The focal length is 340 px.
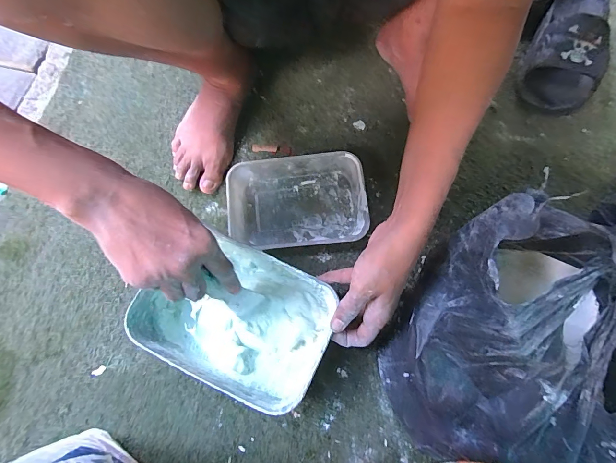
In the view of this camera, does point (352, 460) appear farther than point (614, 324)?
Yes

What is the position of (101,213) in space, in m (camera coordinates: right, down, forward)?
(-0.146, -0.013, 0.241)

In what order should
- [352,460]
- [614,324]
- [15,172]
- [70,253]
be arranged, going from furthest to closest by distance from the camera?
1. [70,253]
2. [352,460]
3. [614,324]
4. [15,172]

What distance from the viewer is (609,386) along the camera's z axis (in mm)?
269

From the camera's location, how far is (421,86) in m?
0.31

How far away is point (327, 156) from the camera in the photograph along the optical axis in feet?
1.45

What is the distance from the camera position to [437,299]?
33.2cm

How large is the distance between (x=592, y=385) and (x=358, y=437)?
23.3 centimetres

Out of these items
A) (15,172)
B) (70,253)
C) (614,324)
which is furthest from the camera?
(70,253)

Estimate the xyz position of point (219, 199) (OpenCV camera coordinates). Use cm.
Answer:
(-12.1, -4.5, 47.0)

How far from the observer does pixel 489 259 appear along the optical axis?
0.864 feet

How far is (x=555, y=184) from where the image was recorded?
466mm

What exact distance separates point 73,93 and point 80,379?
0.42 meters

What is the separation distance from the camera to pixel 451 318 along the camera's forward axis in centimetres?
29.7

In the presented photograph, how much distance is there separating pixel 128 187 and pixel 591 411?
404 millimetres

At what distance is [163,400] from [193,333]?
0.08 metres

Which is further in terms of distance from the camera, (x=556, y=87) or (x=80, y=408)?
(x=556, y=87)

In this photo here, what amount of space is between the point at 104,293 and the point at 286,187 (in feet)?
0.89

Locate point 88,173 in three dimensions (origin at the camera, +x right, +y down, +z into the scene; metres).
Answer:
(-0.153, -0.041, 0.237)

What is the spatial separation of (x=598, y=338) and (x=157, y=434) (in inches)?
17.31

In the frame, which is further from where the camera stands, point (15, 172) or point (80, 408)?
point (80, 408)

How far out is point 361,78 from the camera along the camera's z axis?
51.8 cm

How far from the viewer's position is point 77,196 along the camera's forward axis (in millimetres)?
234
